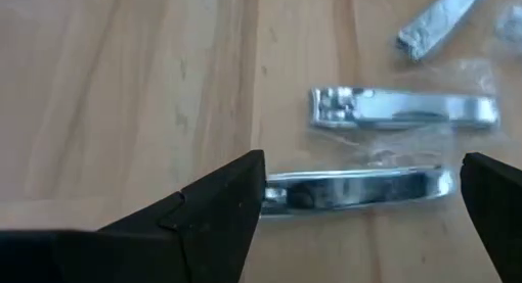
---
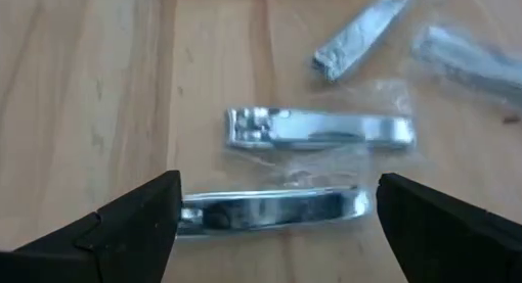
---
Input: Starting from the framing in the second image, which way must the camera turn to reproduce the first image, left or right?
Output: left
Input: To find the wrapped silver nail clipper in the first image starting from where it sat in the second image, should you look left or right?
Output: right
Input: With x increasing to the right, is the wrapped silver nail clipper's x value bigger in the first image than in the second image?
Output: yes
